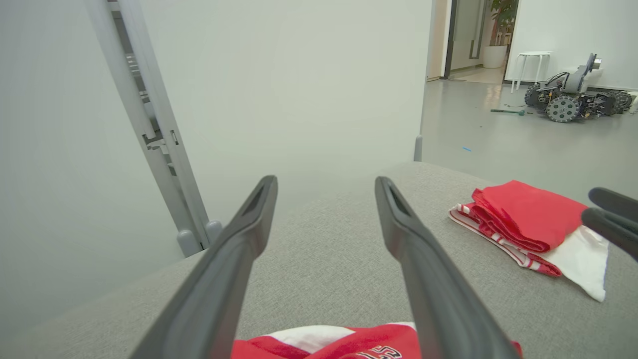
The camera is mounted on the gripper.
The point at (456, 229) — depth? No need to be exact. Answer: about 37 centimetres
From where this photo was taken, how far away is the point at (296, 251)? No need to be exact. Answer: about 36 centimetres
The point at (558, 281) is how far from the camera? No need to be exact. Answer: about 28 centimetres
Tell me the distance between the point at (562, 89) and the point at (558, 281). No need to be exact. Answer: about 253 centimetres
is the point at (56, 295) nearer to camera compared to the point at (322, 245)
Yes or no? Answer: no
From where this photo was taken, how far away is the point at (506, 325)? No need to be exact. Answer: about 24 centimetres
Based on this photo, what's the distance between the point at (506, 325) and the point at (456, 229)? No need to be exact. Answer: about 15 centimetres
